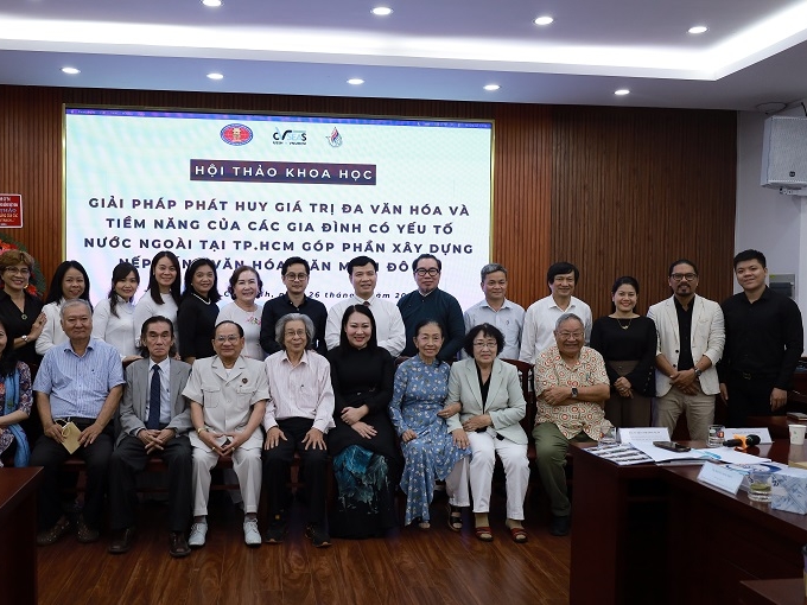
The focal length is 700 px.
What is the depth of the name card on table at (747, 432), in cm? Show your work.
Opposite edges: (724, 435), (770, 435)
Actual size parallel to the image plane ≈ 20.8 cm
Size in pixels = 770 − 724 = 46 px
Depth = focal length × actual size ÷ size in pixels = 700 × 20.8 ÷ 46 = 316.5 cm
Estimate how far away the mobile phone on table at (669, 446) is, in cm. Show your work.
Opposite edges: (653, 441), (689, 451)
Actual size parallel to the image plane ≈ 15.4 cm
Size in pixels = √((689 − 653)² + (451 − 441)²) = 37 px
Depth = focal length × actual size ÷ size in pixels = 700 × 15.4 ÷ 37 = 291.4 cm
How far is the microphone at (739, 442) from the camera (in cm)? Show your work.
Opposite edges: (723, 441), (760, 441)
Actual size parallel to the image plane ≈ 16.3 cm
Size in pixels = 760 − 723 = 37 px
Depth = focal length × actual size ÷ size in pixels = 700 × 16.3 ÷ 37 = 308.4 cm
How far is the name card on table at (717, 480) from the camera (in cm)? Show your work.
Opposite edges: (700, 468), (740, 485)
Actual size parallel to the image plane ≈ 15.1 cm
Size in pixels = √((740 − 700)² + (485 − 468)²) = 43 px
Depth = focal length × actual size ÷ size in pixels = 700 × 15.1 ÷ 43 = 245.8 cm
